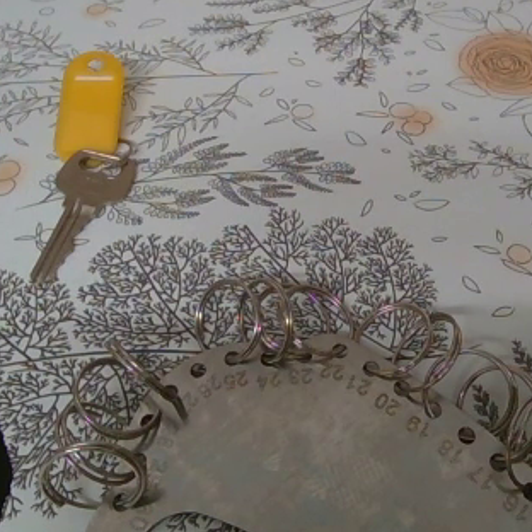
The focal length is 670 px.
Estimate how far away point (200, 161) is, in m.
0.23
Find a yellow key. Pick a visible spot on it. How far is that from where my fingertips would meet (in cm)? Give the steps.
Where the fingertips would meet: pixel (332, 437), depth ≈ 9.3 cm
Yellow key: pixel (89, 120), depth ≈ 23.6 cm
Ahead = object depth − fingertip depth = 23.6 − 9.3 = 14.3 cm
Right of the fingertips ≈ -8.4 cm
Down from the fingertips ≈ -5.8 cm
Distance = √(ahead² + right² + down²) = √(14.3² + (-8.4)² + (-5.8)²) = 17.6 cm
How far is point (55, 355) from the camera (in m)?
0.18
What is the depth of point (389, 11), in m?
0.29
